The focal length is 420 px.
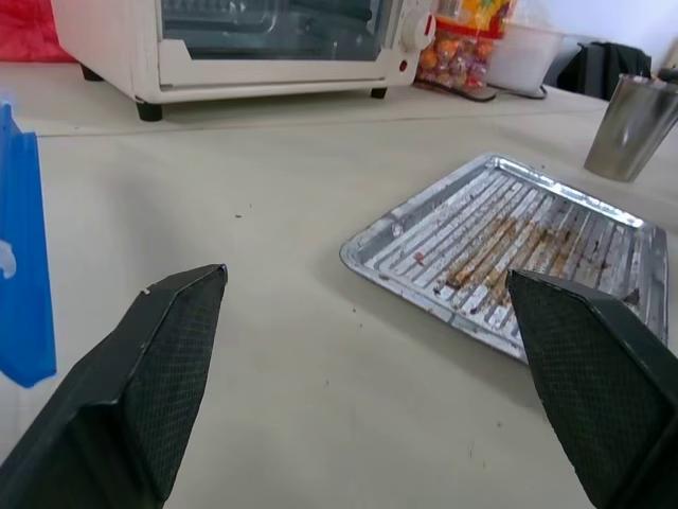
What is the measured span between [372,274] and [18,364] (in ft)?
0.451

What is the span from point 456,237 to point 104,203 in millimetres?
197

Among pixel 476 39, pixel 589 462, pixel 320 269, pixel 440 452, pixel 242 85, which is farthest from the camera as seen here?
pixel 476 39

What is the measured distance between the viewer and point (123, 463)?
60 millimetres

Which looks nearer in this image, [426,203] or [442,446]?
[442,446]

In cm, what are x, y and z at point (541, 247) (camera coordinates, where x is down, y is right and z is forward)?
(-0.5, 12.4, 25.4)

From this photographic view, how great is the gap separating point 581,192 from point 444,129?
6.68 inches

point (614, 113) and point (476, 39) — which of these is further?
point (476, 39)

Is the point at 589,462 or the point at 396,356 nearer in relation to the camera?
the point at 589,462

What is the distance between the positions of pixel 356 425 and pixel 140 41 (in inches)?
11.04

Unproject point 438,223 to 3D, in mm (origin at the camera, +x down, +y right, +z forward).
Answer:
(-20, 61, 254)

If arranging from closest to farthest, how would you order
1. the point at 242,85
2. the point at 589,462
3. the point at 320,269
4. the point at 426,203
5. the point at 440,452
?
the point at 589,462 < the point at 440,452 < the point at 320,269 < the point at 426,203 < the point at 242,85

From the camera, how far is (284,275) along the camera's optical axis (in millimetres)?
199

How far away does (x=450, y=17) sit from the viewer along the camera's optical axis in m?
0.543

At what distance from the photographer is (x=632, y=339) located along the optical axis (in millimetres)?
66

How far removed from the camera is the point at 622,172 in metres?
0.399

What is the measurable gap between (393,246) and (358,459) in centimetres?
12.0

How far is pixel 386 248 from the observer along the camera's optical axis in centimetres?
22.3

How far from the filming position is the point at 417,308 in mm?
189

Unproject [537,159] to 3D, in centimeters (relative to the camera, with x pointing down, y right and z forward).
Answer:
(-9.8, 20.2, 42.1)

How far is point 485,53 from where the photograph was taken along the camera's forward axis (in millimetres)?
561

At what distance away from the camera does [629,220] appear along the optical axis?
1.001 ft

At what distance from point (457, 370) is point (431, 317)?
0.028m
